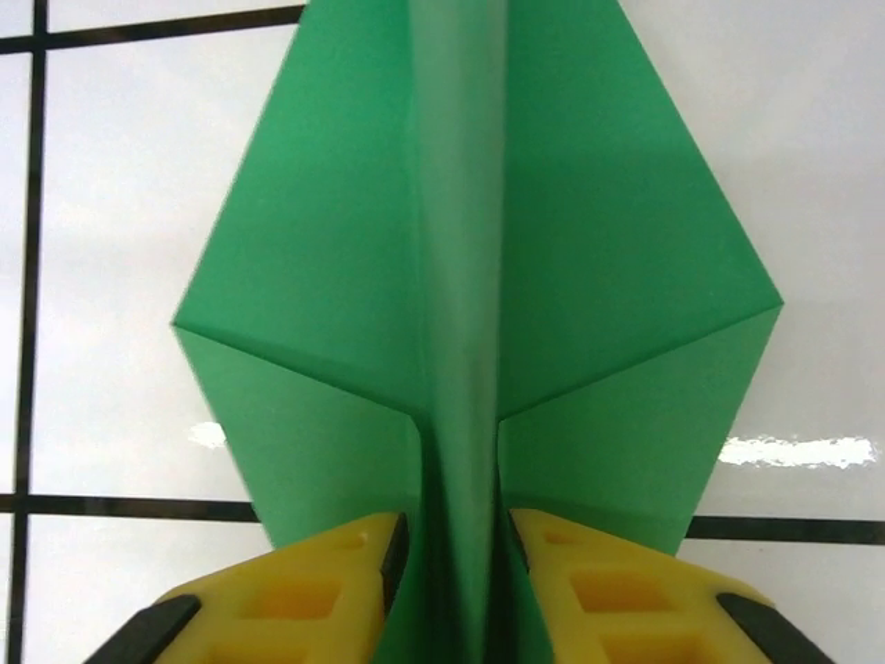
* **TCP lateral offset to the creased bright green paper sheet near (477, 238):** right by 0.4 cm
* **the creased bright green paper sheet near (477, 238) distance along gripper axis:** 2.6 cm
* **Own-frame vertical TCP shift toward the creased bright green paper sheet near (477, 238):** up
